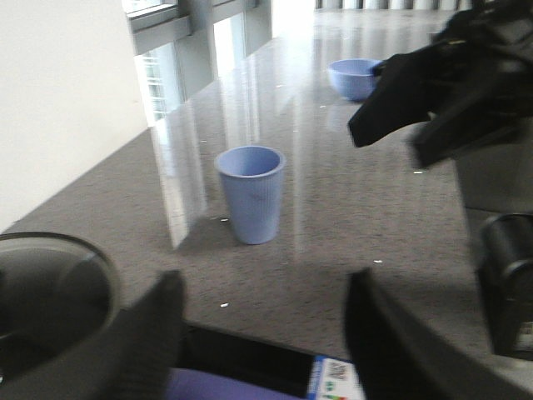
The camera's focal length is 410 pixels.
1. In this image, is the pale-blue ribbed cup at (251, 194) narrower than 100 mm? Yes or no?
yes
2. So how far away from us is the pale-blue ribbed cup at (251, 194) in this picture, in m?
0.484 m
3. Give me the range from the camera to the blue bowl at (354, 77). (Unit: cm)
91.6 cm
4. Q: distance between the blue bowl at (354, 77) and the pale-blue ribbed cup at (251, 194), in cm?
54.2 cm
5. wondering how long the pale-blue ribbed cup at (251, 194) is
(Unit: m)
0.127 m
